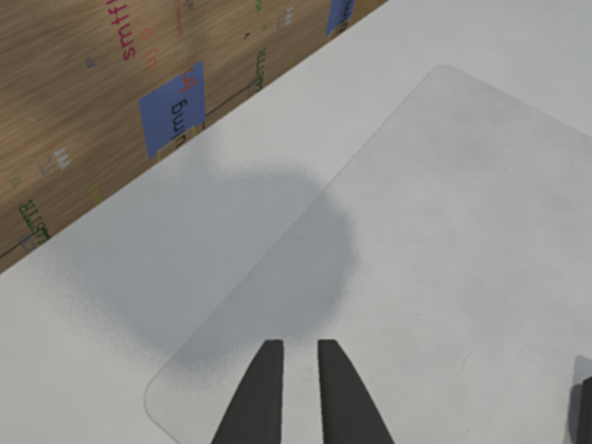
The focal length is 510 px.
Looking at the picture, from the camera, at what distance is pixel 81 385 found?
23.6 centimetres

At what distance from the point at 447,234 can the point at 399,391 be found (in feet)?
0.33

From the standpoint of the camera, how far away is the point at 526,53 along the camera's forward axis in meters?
0.41

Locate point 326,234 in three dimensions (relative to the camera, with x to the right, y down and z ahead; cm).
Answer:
(1.8, 0.7, 29.6)

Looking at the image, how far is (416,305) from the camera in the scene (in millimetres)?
278

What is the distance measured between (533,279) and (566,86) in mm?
184

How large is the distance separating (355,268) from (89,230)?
14.9 cm

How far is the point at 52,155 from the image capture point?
0.55 m

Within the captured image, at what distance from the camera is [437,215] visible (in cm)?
31.3

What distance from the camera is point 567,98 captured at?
1.279 feet

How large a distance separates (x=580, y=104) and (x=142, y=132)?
492 millimetres

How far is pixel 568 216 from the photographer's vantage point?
0.33m

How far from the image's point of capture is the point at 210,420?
0.23 m

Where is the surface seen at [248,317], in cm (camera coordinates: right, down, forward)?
(-2.5, 4.9, 26.3)

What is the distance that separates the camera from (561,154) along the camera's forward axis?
1.163ft

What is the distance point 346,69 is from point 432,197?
0.405ft

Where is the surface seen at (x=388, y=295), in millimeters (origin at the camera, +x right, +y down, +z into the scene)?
(50, 40, 280)
